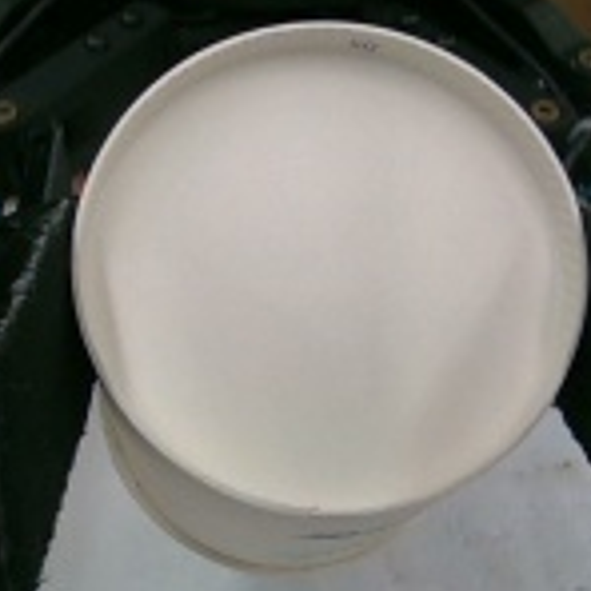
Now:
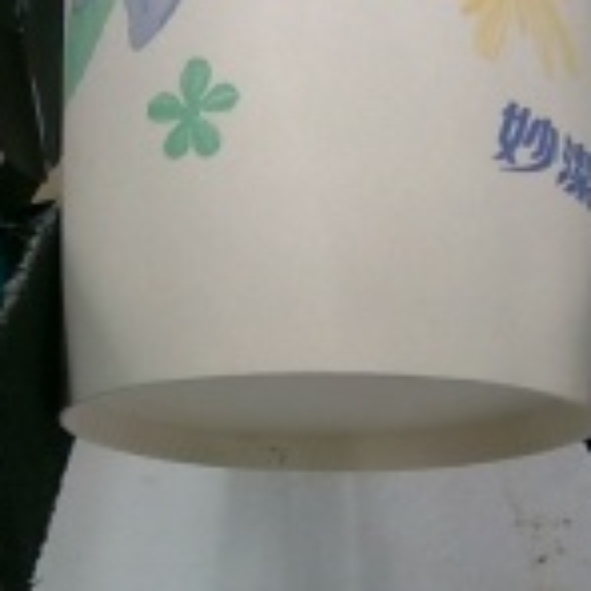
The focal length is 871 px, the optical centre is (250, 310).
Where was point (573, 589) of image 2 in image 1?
out of view
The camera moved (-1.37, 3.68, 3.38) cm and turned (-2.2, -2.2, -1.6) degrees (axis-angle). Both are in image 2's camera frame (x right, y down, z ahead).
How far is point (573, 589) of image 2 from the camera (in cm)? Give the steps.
In image 1: out of view, so can't triangulate
Depth: about 20.8 cm
